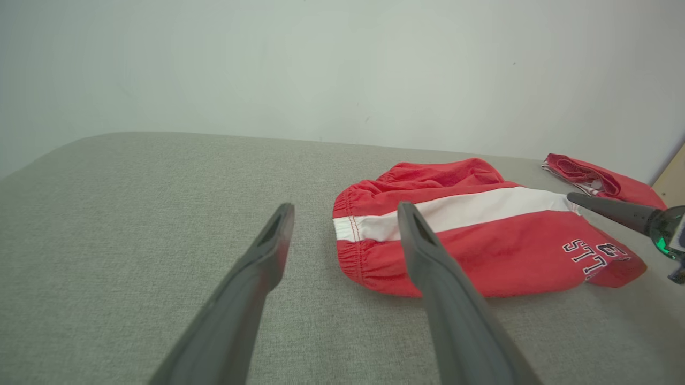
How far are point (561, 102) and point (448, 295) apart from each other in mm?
892

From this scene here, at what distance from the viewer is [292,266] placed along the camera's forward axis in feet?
0.70

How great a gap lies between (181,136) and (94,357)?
350 mm

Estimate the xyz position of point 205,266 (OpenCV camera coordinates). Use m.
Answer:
(-0.104, 0.063, 0.202)

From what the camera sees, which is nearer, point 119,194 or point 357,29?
point 119,194

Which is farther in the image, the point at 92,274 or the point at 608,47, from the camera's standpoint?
the point at 608,47

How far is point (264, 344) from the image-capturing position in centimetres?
16.3

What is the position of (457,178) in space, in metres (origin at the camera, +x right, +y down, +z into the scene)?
(0.139, -0.009, 0.304)

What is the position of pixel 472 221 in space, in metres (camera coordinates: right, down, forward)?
(0.121, 0.032, 0.235)

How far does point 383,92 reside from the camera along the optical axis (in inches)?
24.77

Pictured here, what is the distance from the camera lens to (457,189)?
257 millimetres

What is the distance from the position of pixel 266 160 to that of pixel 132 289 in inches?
8.44

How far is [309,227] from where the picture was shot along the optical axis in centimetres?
25.1

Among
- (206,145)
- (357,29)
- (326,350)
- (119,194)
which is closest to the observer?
(326,350)

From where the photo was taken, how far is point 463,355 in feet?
0.18

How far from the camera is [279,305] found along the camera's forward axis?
18.5 cm

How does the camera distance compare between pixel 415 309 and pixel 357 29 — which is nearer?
pixel 415 309

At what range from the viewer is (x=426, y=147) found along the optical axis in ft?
2.34

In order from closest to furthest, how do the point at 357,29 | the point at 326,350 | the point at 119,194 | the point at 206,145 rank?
the point at 326,350, the point at 119,194, the point at 206,145, the point at 357,29

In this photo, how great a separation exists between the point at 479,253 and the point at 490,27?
23.88 inches

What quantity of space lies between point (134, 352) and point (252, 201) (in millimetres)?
154

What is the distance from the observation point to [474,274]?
8.02 inches

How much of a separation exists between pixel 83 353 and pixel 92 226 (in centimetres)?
12.1
